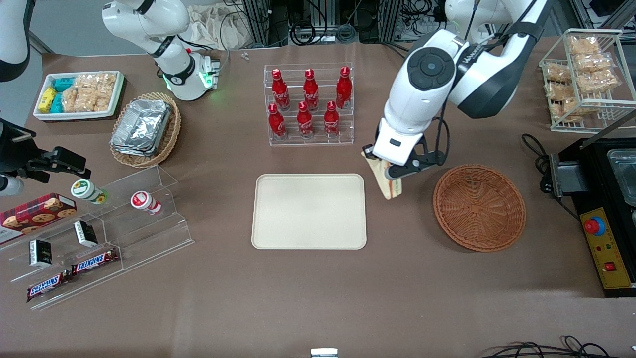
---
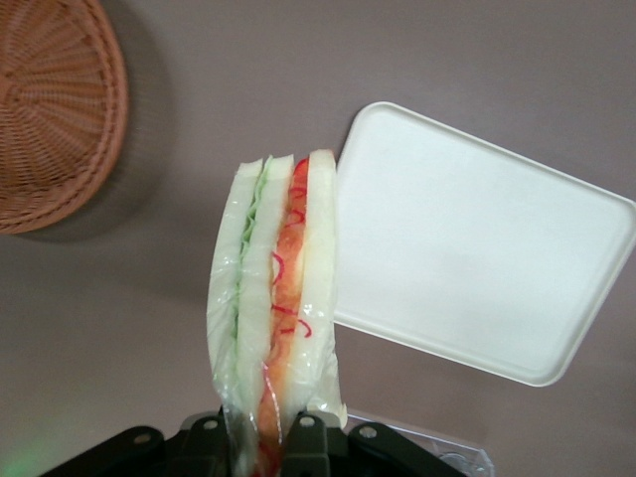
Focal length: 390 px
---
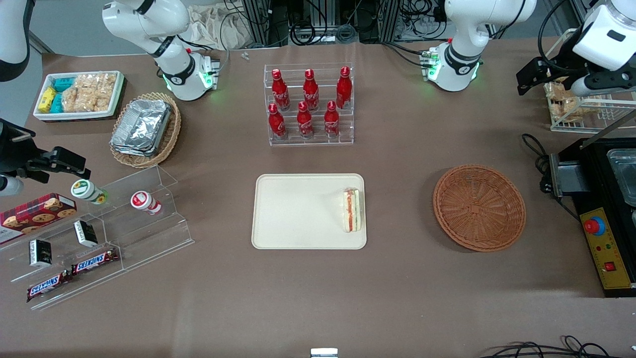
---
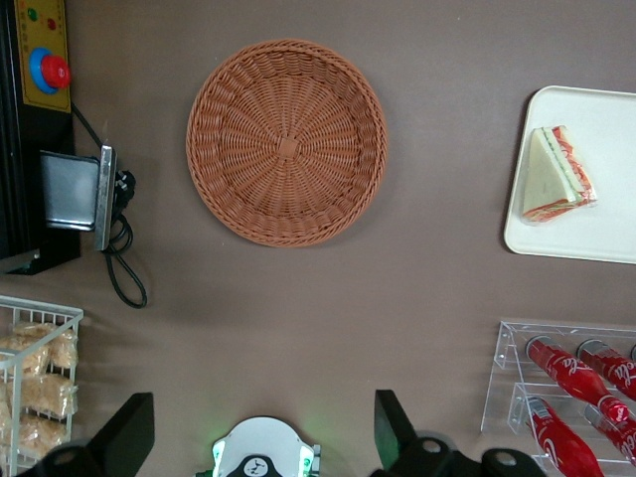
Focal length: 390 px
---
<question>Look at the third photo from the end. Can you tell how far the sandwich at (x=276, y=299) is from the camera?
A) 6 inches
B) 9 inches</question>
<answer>A</answer>
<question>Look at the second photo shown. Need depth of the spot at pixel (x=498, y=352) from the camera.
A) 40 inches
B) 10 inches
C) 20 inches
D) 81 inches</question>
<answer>C</answer>
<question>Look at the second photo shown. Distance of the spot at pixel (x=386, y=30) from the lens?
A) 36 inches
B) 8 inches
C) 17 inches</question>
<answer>C</answer>
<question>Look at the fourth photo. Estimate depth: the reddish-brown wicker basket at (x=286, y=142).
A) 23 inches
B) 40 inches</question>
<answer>A</answer>
